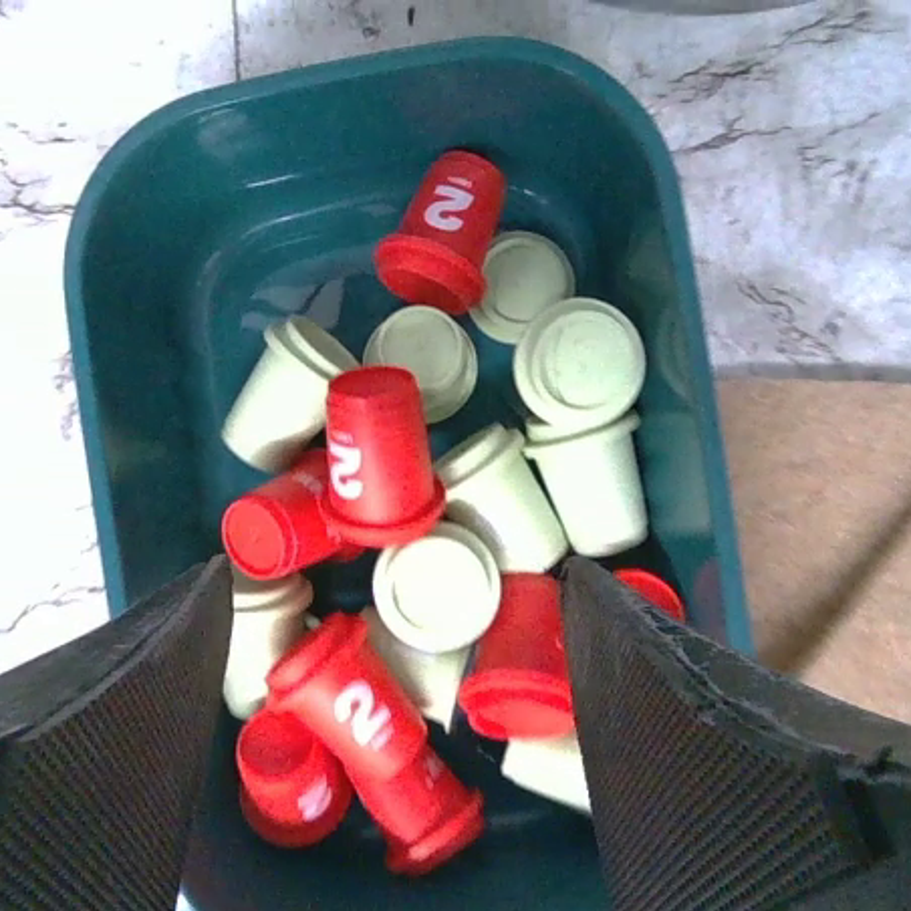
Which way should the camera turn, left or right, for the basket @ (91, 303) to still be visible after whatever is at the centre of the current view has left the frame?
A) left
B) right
A
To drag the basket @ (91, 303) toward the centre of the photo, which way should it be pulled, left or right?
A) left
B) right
B
